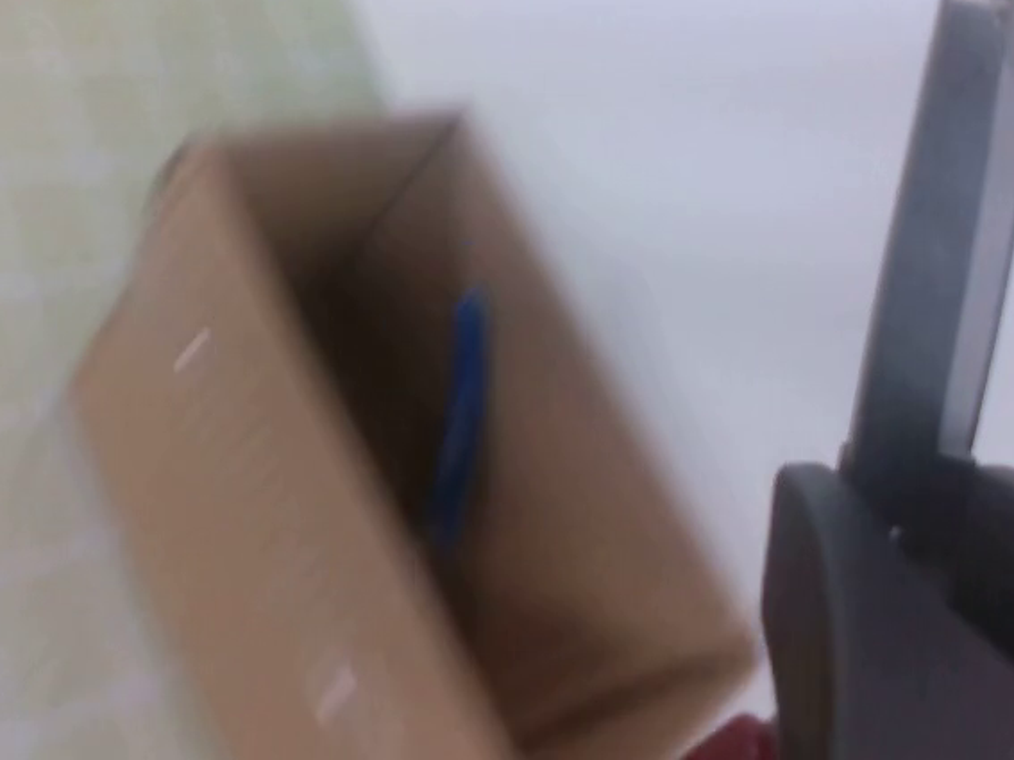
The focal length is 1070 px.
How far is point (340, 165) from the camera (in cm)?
32.8
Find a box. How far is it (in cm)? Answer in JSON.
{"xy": [260, 388], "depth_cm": 27.6}
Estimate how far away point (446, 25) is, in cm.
51.2
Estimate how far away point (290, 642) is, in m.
0.283
